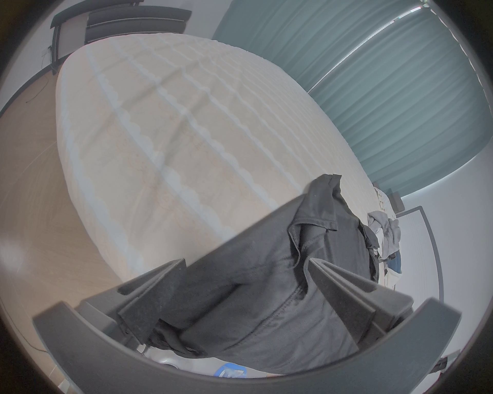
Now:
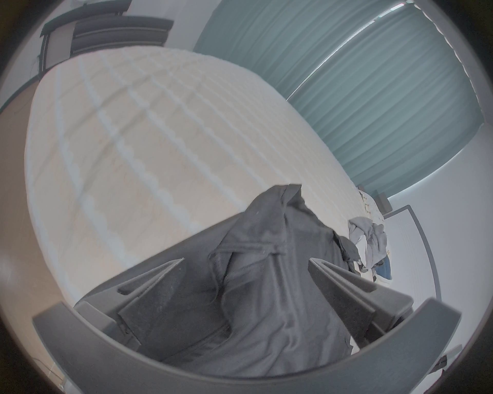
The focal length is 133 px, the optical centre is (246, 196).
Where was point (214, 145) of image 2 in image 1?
[271, 134]
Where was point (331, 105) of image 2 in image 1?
[350, 101]
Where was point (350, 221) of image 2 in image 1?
[369, 214]
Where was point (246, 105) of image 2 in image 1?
[283, 99]
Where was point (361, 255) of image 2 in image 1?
[379, 245]
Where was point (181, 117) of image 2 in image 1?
[240, 106]
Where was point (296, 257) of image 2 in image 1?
[337, 237]
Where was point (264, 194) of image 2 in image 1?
[317, 180]
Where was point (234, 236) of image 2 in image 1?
[304, 212]
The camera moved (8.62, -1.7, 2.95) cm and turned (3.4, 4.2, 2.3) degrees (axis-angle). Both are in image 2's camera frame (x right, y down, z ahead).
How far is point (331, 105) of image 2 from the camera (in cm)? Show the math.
Same point in image 1: (350, 101)
Lens distortion: too large to triangulate
Depth ≈ 104.9 cm
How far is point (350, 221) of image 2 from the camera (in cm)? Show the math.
Same point in image 1: (369, 214)
Lens distortion: too large to triangulate
Depth ≈ 48.1 cm
